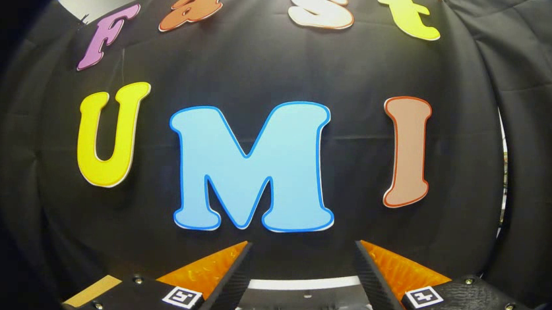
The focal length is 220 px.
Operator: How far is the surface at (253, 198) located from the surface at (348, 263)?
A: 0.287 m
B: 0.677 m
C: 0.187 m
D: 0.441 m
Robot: A
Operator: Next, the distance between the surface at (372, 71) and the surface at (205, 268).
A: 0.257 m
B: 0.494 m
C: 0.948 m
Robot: B
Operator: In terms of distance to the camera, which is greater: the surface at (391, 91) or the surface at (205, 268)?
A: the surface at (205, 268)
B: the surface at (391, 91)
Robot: B
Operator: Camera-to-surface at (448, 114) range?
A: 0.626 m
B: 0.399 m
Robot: B
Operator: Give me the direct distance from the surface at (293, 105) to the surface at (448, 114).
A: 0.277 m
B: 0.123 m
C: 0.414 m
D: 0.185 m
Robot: C
